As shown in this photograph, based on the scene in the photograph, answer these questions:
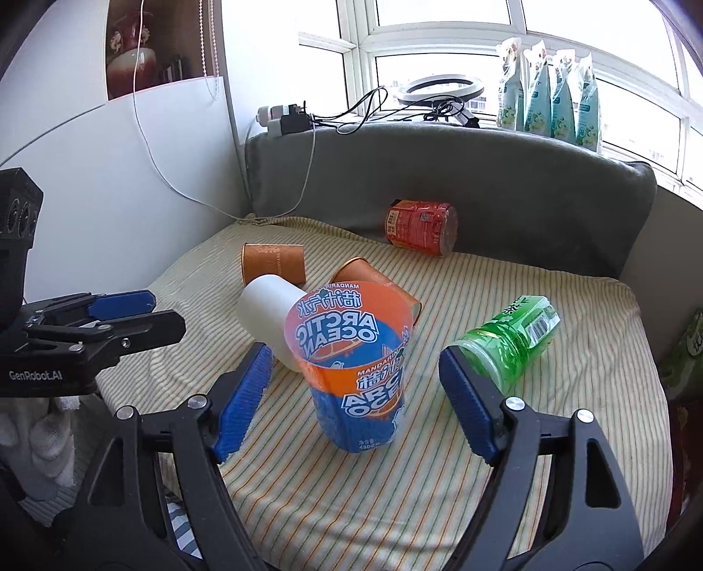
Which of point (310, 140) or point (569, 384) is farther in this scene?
point (310, 140)

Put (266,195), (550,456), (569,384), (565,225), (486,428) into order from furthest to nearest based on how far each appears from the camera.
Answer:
(266,195), (565,225), (569,384), (550,456), (486,428)

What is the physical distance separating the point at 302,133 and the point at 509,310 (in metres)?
0.480

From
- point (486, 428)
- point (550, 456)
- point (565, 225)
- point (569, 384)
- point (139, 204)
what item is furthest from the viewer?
point (139, 204)

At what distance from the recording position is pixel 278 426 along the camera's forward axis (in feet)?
0.675

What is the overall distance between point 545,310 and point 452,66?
3.833 ft

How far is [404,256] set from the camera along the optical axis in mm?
417

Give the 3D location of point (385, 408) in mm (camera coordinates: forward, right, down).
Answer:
(142, 19, 75)

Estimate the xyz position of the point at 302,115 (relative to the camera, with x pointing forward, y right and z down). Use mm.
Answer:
(488, -105, -340)

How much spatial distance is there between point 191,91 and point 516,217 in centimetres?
71.2

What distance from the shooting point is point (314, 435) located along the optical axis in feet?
0.650

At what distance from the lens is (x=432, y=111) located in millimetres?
430

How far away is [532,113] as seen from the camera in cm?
39.4

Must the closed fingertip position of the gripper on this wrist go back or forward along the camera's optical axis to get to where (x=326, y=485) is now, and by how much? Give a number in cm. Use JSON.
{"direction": "forward", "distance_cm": 3.1}

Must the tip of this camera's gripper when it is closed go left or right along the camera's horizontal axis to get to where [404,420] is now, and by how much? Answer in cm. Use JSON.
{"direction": "right", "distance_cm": 4.3}

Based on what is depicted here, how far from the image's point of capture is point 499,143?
1.076ft

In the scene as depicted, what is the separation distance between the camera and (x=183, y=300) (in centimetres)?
37.7

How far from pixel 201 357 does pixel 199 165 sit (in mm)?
469

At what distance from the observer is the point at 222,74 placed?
47.4 cm

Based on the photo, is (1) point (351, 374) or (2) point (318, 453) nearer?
(1) point (351, 374)

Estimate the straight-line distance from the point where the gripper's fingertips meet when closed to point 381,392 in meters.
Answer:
0.026

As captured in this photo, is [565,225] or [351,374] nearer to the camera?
[351,374]

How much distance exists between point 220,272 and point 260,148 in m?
0.309

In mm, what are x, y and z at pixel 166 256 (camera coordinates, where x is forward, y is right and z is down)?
(499, -416, -48)

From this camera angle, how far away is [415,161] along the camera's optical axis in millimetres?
405

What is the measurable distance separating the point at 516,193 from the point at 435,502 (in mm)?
411

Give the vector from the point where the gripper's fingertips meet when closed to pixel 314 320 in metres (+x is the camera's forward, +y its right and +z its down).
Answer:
(0.009, -0.021, -0.014)
